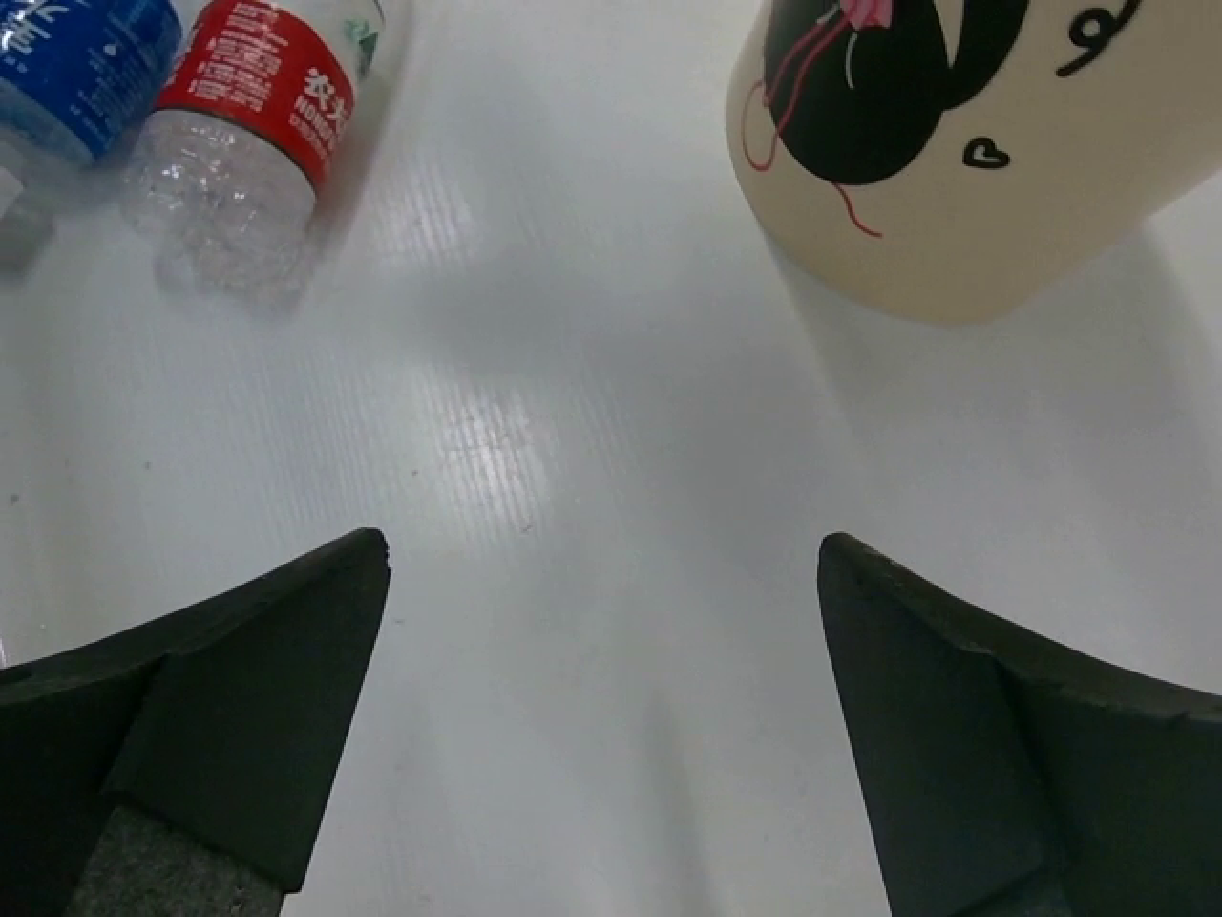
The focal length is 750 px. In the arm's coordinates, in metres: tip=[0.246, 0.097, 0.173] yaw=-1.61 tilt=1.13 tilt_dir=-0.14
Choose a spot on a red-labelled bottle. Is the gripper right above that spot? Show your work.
Red-labelled bottle: at (258, 86)
Where the gripper would land: (533, 597)
Error right in the image: about -0.113 m
Error up in the image: about 0.180 m
Image right, in the arm's axes = (cos(yaw), sin(yaw)) = (cos(-1.61), sin(-1.61)) = (-0.039, -0.999)
Image up, in the arm's axes = (-sin(yaw), cos(yaw)) = (0.999, -0.039)
Move = error right * image right + error up * image up = -0.113 * (-0.039, -0.999) + 0.180 * (0.999, -0.039) = (0.184, 0.106) m
New position = tip + move = (0.246, 0.097) + (0.184, 0.106) = (0.430, 0.203) m
Distance to move = sqrt(0.184^2 + 0.106^2) = 0.212 m
Lined up (within 0.02 m)? 0.212 >= 0.02, so no
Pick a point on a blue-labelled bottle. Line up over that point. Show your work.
Blue-labelled bottle: at (77, 58)
Where the gripper would land: (533, 597)
Error right in the image: about -0.180 m
Error up in the image: about 0.191 m
Image right, in the arm's axes = (cos(yaw), sin(yaw)) = (cos(-1.61), sin(-1.61)) = (-0.039, -0.999)
Image up, in the arm's axes = (-sin(yaw), cos(yaw)) = (0.999, -0.039)
Move = error right * image right + error up * image up = -0.180 * (-0.039, -0.999) + 0.191 * (0.999, -0.039) = (0.198, 0.172) m
New position = tip + move = (0.246, 0.097) + (0.198, 0.172) = (0.444, 0.269) m
Distance to move = sqrt(0.198^2 + 0.172^2) = 0.262 m
Already lined up (within 0.02 m)? 0.262 >= 0.02, so no
